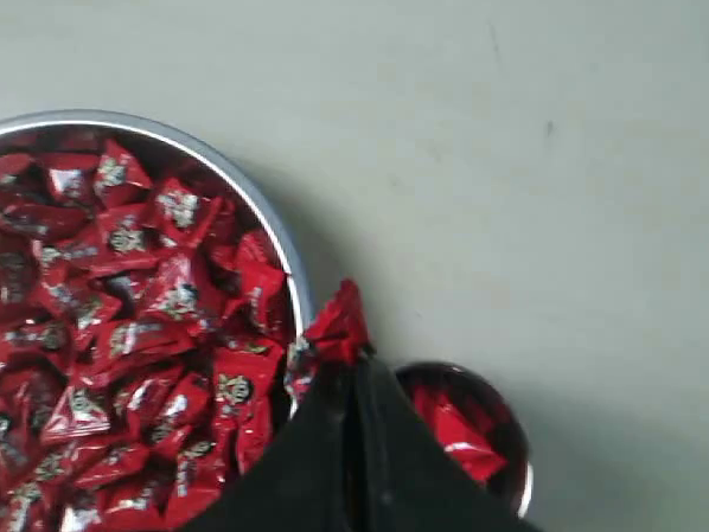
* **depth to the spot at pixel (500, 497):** 7.5 in.
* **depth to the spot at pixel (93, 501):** 9.7 in.
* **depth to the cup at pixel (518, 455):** 7.6 in.
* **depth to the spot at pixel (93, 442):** 9.7 in.
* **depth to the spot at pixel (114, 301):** 10.5 in.
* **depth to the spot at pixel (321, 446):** 3.3 in.
